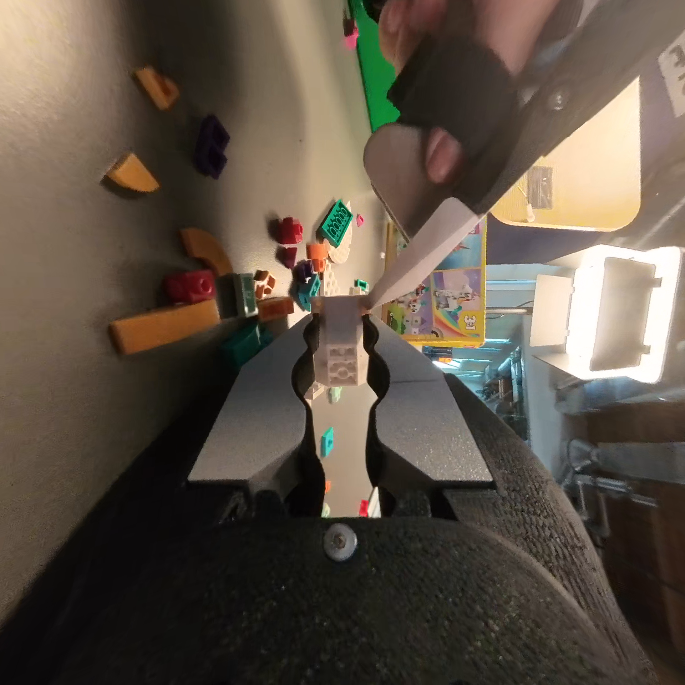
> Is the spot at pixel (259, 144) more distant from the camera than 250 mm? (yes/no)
no
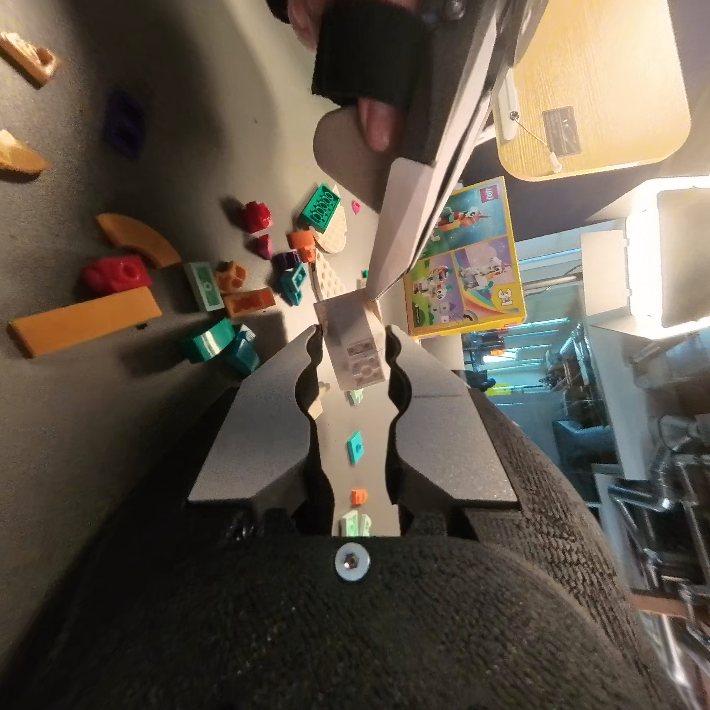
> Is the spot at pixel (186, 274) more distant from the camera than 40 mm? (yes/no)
yes
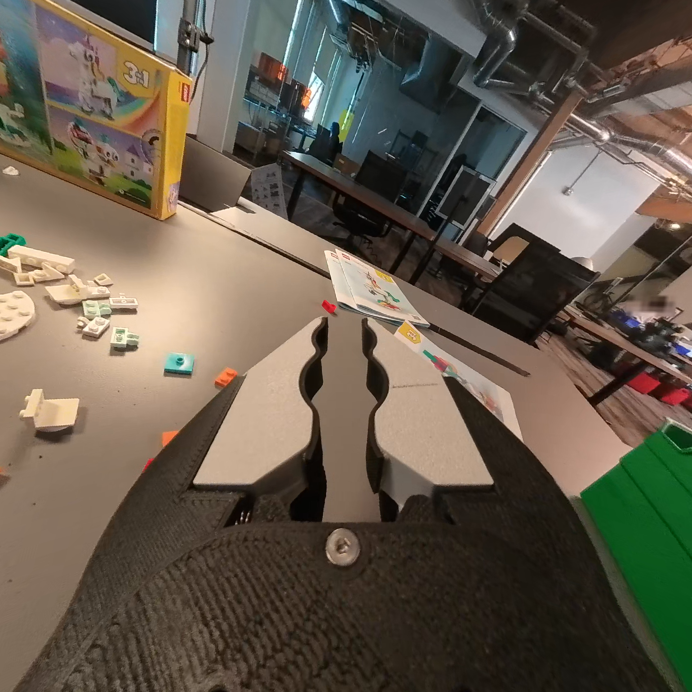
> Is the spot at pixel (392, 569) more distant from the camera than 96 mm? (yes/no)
no
